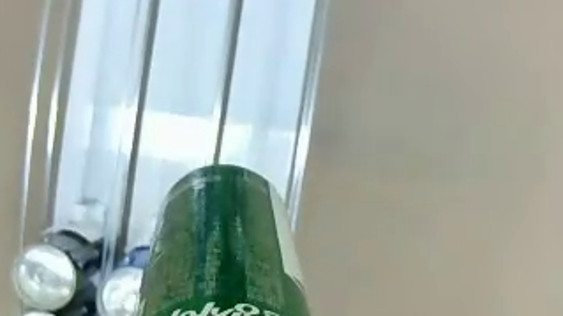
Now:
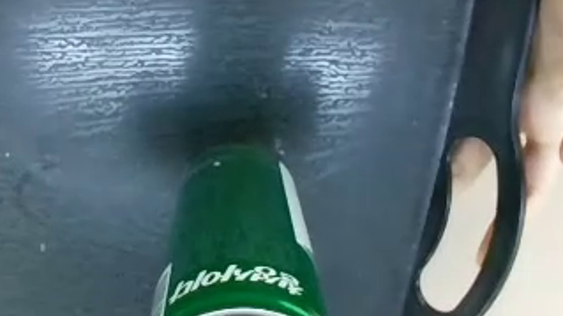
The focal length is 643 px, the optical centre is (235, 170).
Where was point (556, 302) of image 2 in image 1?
[537, 216]
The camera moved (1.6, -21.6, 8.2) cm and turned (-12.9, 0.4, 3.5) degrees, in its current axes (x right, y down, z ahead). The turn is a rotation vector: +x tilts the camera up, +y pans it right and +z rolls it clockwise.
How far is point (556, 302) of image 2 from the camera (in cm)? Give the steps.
In image 1: (537, 216)
Lens distortion: too large to triangulate
Estimated depth ≈ 49.5 cm
